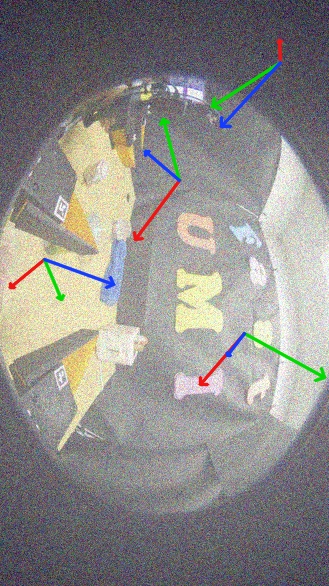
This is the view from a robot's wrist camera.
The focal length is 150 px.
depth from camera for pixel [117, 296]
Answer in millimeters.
The distance between the lens and pixel [117, 296] is 671 mm.

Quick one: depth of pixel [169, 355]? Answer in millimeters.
Along the camera's viewing axis, pixel [169, 355] is 681 mm out.

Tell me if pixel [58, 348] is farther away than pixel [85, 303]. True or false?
false

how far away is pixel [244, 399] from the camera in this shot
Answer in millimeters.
In camera coordinates, pixel [244, 399] has a depth of 609 mm.

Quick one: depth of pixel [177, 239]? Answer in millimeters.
Pixel [177, 239] has a depth from the camera of 887 mm.

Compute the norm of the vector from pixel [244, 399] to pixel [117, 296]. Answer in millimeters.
The straight-line distance between pixel [244, 399] and pixel [117, 296] is 1093 mm.

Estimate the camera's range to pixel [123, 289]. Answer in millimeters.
Seen from the camera, pixel [123, 289] lies at a depth of 778 mm.

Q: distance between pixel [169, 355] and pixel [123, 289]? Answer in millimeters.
A string stretched from pixel [169, 355] to pixel [123, 289] would measure 446 mm.

